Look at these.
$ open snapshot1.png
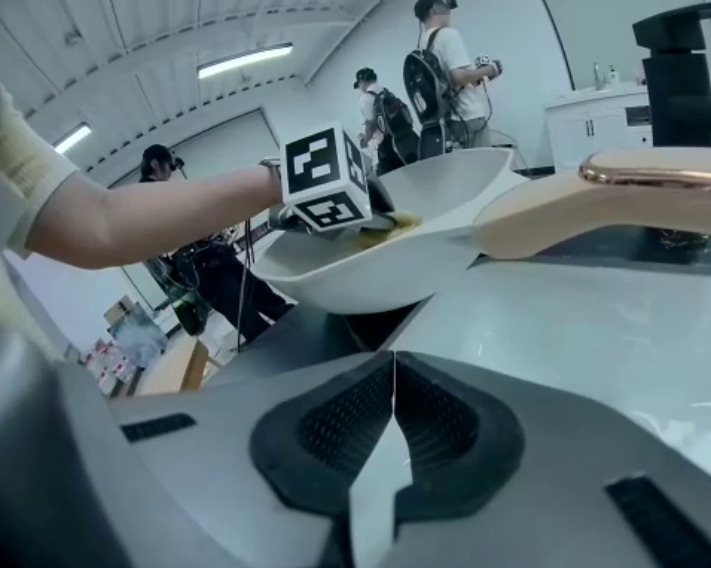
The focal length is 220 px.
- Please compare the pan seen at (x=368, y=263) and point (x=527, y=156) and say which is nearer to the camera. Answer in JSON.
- {"result": "pan seen at (x=368, y=263)"}
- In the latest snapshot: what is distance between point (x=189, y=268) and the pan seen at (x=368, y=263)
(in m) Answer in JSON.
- {"result_m": 1.52}
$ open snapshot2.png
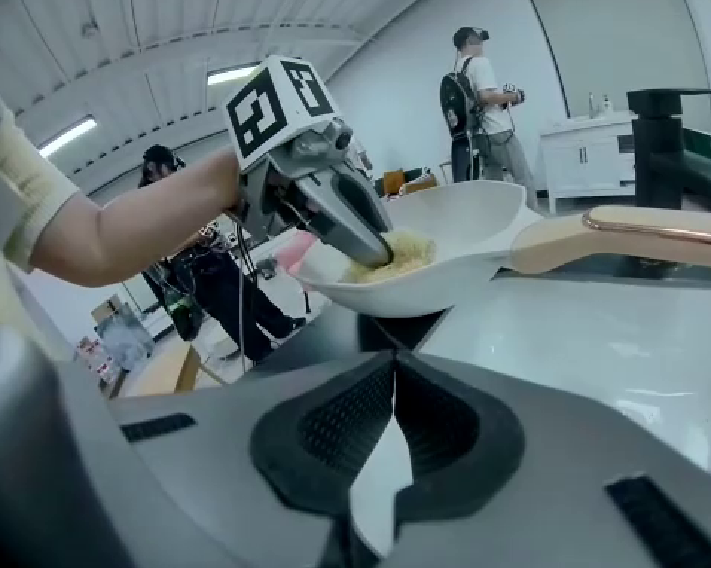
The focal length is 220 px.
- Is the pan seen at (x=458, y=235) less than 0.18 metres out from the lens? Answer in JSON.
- {"result": false}
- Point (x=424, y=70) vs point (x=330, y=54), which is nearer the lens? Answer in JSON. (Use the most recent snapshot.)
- {"result": "point (x=424, y=70)"}
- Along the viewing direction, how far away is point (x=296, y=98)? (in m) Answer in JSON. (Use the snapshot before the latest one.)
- {"result_m": 3.55}
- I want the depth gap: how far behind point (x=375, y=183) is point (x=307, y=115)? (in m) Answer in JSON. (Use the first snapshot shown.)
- {"result_m": 3.46}
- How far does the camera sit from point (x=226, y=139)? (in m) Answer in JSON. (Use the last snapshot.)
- {"result_m": 3.40}
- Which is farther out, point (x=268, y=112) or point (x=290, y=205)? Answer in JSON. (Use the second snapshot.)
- {"result": "point (x=290, y=205)"}
